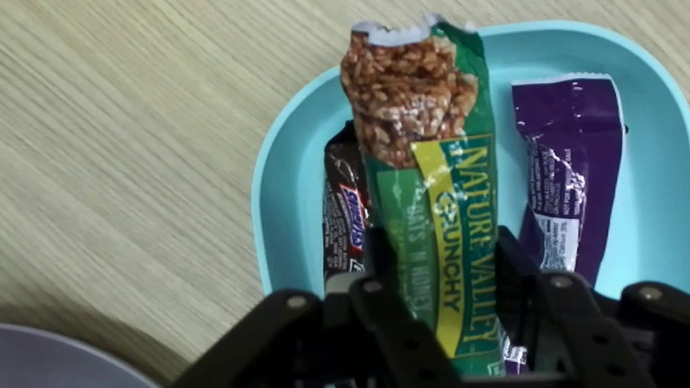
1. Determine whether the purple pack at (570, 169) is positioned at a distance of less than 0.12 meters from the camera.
no
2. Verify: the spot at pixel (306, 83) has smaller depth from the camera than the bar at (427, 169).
no
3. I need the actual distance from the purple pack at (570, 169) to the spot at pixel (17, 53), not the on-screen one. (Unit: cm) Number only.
24.7
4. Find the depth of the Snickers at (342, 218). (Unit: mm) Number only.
223
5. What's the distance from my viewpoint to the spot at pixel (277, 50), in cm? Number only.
23.5
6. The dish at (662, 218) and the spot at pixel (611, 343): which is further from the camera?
dish at (662, 218)
